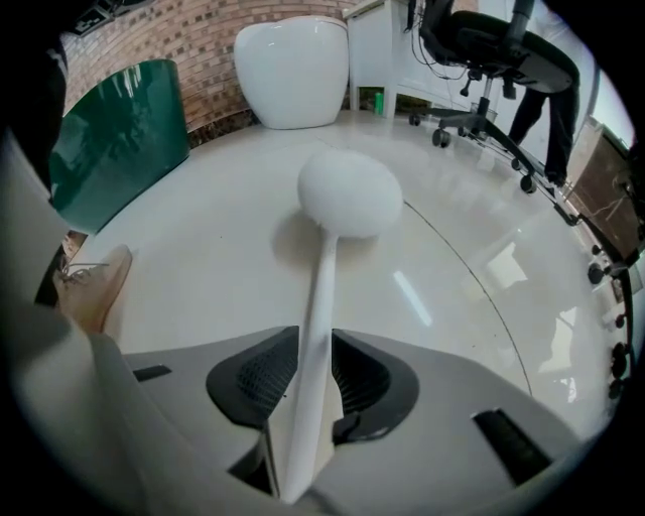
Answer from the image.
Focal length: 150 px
Depth estimate for the spot at <243, 275>, please. Reply in plain English. Answer: Close to 0.152 meters.
Depth estimate for the spot at <248, 138>, please. Reply in plain English. Answer: Close to 0.565 meters.
Depth estimate for the spot at <432, 289>, please. Reply in plain English. Answer: Close to 0.127 meters.
Depth estimate for the spot at <417, 290>, please. Reply in plain English. Answer: Close to 0.128 meters.
Depth estimate for the spot at <255, 263>, please. Reply in plain English. Answer: Close to 0.160 meters.
